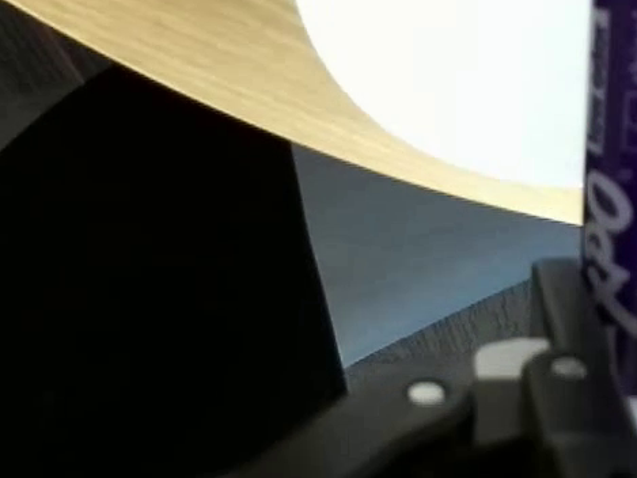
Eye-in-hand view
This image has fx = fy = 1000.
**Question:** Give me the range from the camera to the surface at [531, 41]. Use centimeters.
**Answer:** around 23.5 cm

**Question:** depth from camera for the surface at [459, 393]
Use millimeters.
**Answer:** around 121 mm

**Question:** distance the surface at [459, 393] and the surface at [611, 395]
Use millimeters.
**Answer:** around 19 mm

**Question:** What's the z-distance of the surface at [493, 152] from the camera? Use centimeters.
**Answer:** around 23.5 cm

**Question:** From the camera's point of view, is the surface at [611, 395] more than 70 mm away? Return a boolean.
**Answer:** true

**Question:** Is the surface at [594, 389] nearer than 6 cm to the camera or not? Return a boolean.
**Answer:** false

